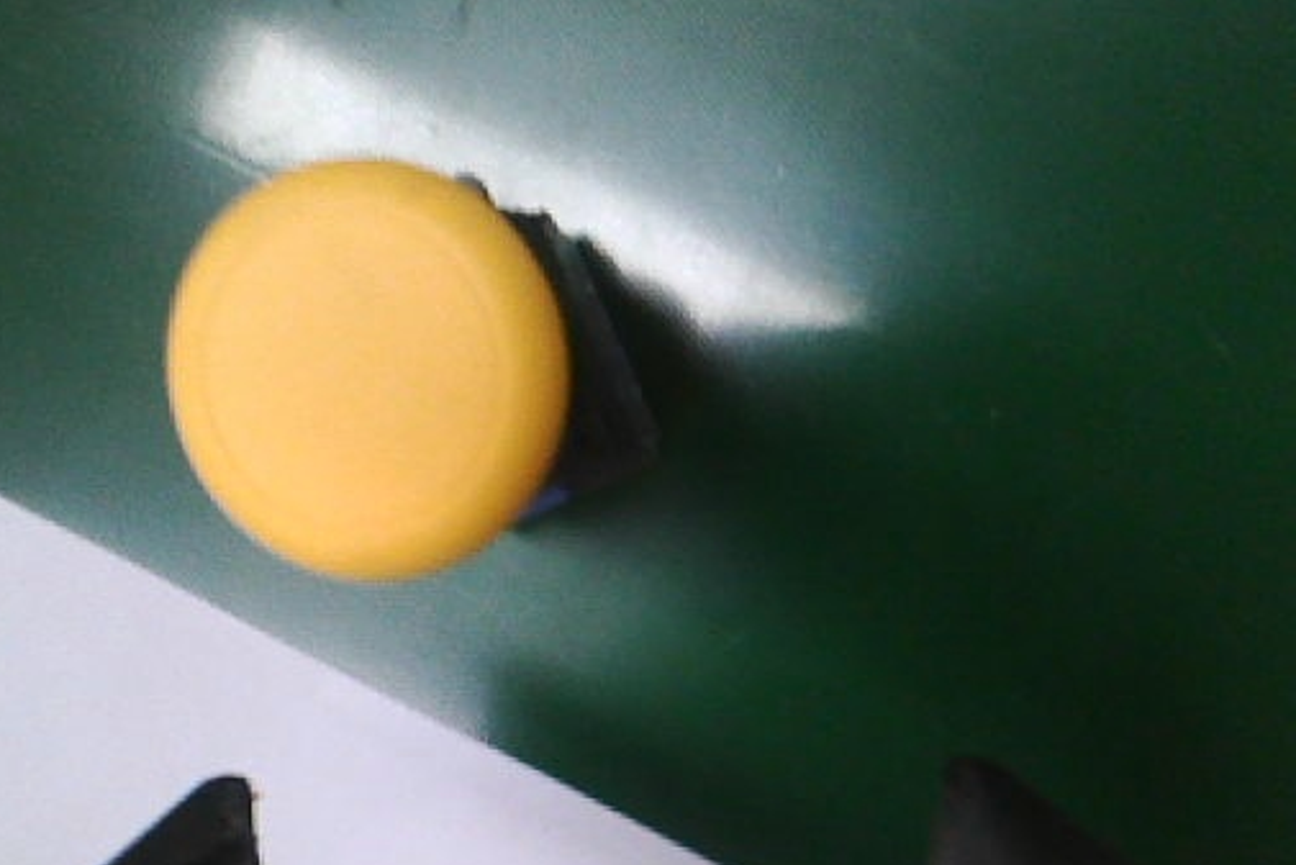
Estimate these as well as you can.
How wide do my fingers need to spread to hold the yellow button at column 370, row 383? 1.5 inches
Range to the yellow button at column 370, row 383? 4.7 inches
